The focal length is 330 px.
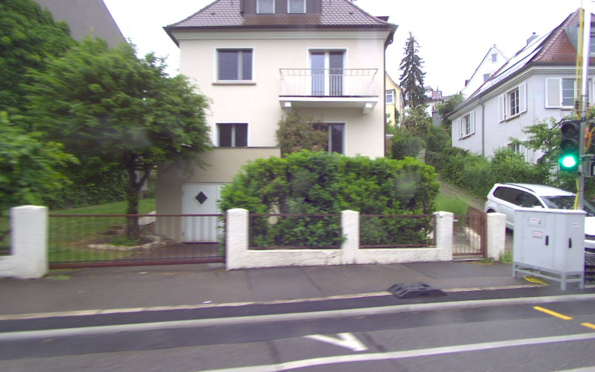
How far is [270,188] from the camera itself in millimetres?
7233

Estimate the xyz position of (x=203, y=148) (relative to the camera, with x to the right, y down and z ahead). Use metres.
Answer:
(-2.85, -1.08, 10.26)

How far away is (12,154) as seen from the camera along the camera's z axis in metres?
5.87

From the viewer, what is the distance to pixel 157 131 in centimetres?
931

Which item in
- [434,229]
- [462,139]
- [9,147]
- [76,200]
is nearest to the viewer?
[9,147]

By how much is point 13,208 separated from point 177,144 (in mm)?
3937

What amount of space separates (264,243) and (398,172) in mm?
3613

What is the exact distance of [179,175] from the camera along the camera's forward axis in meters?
12.0

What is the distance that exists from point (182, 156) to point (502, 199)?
1080 cm

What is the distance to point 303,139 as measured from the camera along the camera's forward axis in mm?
12978

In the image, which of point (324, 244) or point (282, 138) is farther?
point (282, 138)

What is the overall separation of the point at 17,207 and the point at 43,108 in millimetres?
4301

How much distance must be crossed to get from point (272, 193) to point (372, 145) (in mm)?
7204

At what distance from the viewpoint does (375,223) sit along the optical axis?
7.64 metres

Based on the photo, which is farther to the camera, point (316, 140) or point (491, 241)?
point (316, 140)

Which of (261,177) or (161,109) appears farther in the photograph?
(161,109)

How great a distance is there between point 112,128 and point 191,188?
3.46 metres

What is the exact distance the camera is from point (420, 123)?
4934 centimetres

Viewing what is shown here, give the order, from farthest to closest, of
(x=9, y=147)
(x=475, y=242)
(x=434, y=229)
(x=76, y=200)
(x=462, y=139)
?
(x=462, y=139) > (x=76, y=200) > (x=475, y=242) > (x=434, y=229) > (x=9, y=147)

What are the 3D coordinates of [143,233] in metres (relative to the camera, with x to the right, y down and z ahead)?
(-4.95, 1.47, 10.81)

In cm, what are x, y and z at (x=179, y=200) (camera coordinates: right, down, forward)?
(-422, 49, 1201)

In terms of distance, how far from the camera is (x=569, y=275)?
19.2ft

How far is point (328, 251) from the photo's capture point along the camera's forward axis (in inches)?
276
